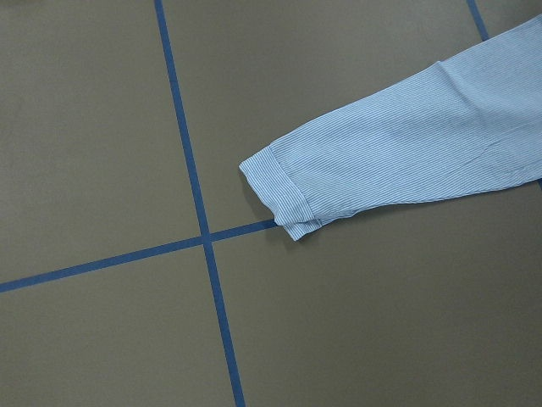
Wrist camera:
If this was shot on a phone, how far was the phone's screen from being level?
~12°
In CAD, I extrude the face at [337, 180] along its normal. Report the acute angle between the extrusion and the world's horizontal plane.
~78°
